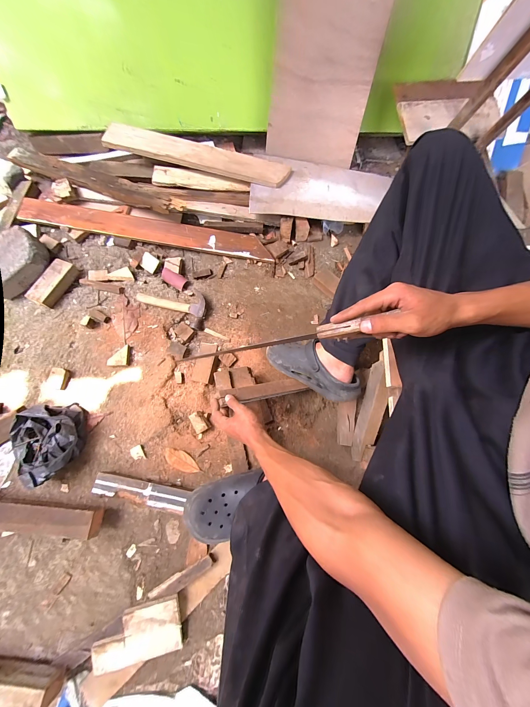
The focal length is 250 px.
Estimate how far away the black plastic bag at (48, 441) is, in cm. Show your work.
Edges: (38, 405), (38, 486)
Real span ≈ 20.5 cm
Span in pixels = 486 - 405 = 81 px
Depth = focal length · real span / span in pixels = 250 · 20.5 / 81 = 63.3 cm
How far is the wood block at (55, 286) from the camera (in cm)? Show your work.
Edges: (71, 263), (36, 304)
Real span ≈ 16.6 cm
Span in pixels = √((71 - 36)² + (304 - 263)²) = 54 px
Depth = focal length · real span / span in pixels = 250 · 16.6 / 54 = 76.9 cm
